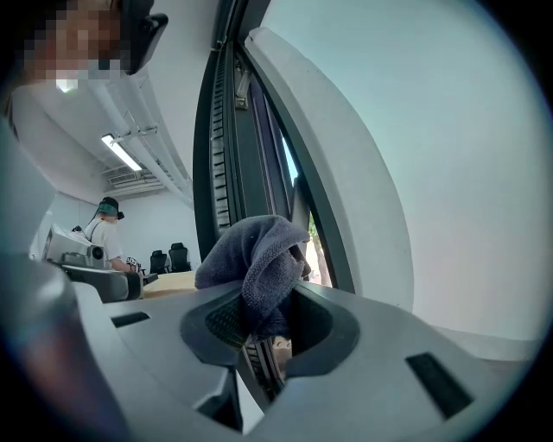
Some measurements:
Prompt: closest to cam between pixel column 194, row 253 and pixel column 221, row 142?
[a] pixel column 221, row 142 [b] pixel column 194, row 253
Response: a

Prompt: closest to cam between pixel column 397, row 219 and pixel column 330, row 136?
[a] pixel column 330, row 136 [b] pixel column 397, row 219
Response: b

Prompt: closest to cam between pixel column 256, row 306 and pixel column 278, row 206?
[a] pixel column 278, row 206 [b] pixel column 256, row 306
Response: b

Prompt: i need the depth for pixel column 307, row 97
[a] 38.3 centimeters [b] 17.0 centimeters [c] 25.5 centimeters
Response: b

